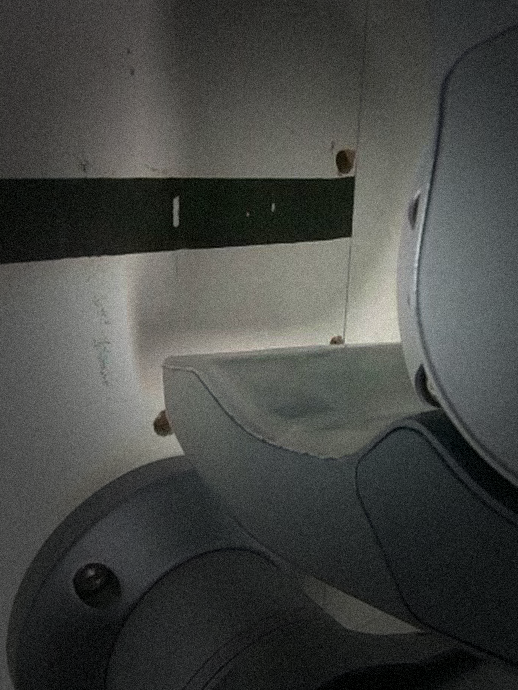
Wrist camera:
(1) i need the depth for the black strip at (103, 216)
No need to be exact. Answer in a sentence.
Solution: By my estimate, the black strip at (103, 216) is 152 millimetres from the camera.
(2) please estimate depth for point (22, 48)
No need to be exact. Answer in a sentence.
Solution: Point (22, 48) lies at roughly 133 millimetres from the camera.
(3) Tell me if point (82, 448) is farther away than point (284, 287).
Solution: No
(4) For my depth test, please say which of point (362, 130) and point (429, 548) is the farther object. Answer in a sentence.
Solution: Between point (362, 130) and point (429, 548), the greater distance from the camera belongs to point (362, 130).
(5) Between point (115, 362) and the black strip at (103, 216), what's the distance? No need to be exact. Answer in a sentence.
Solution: A straight line from point (115, 362) to the black strip at (103, 216) would be 40 millimetres long.
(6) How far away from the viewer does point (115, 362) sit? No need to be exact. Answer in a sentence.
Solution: The camera is separated from point (115, 362) by 163 millimetres.
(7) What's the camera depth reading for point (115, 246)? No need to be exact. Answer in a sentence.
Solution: The distance between the lens and point (115, 246) is 156 millimetres.
